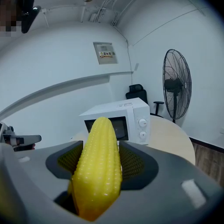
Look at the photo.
Query: Estimate the camera's range to the corn cob near column 97, row 166.
1) 2.3 cm 2) 9.7 cm 3) 3.8 cm 4) 6.0 cm
Result: 4
Query: Okay, point column 154, row 109 versus point column 46, row 96: which one's closer to the camera?
1) point column 154, row 109 2) point column 46, row 96
Result: 2
Query: How far is point column 114, row 76 located from point column 94, row 49?
1) 41.6 cm 2) 198.7 cm 3) 118.0 cm 4) 70.0 cm
Result: 4
Query: How much more distant from the viewpoint is point column 94, row 49 than point column 116, row 114?
1) 114.6 cm 2) 61.6 cm
Result: 2
Query: Distance between point column 154, row 109 and the corn cob near column 97, row 166 please
1) 169.4 cm 2) 371.9 cm 3) 77.1 cm
Result: 1
Query: Please tell me the depth of point column 63, row 73 as seen from the camera.
1) 80.6 cm 2) 156.4 cm 3) 41.5 cm
Result: 1
